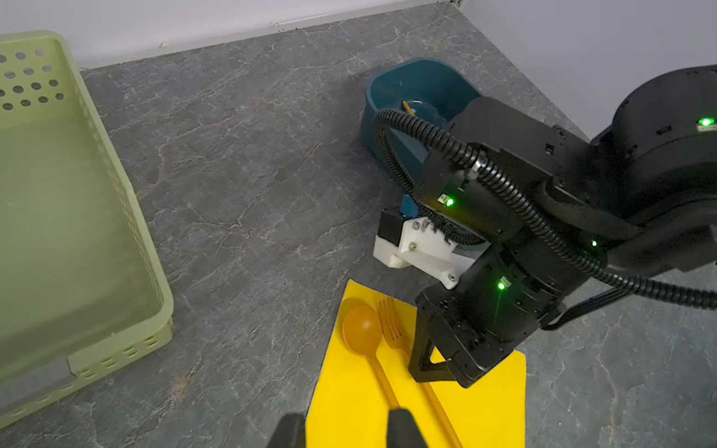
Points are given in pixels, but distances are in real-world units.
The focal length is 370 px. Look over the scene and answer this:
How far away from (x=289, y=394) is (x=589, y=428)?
0.992 feet

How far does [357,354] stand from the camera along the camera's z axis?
1.157ft

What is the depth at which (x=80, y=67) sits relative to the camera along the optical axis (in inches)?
16.92

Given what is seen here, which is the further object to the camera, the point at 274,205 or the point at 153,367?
the point at 274,205

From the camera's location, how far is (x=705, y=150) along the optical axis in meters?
0.16

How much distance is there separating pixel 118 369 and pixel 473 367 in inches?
10.70

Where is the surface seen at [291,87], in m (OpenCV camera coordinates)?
(-0.092, -0.174, 0.507)

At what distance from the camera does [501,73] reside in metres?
0.67

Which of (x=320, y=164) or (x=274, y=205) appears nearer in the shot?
(x=274, y=205)

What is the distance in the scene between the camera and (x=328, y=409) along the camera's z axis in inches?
12.80

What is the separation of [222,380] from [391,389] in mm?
149

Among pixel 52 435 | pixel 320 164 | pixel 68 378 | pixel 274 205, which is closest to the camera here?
pixel 68 378

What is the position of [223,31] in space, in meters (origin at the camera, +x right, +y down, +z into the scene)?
(-0.197, -0.261, 0.532)

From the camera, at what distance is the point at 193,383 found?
0.30m

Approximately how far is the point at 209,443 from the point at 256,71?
41.4 cm

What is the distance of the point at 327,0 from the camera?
0.62 metres

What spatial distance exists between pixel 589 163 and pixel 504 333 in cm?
12.0

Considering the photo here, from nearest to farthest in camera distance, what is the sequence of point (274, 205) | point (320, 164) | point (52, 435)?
1. point (52, 435)
2. point (274, 205)
3. point (320, 164)

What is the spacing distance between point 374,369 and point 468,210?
0.625 ft

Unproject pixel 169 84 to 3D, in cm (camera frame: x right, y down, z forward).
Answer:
(-23.3, -16.0, 44.8)

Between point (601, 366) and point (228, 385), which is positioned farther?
point (601, 366)

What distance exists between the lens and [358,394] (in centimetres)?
33.8

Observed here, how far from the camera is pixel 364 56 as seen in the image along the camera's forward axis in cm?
58.4
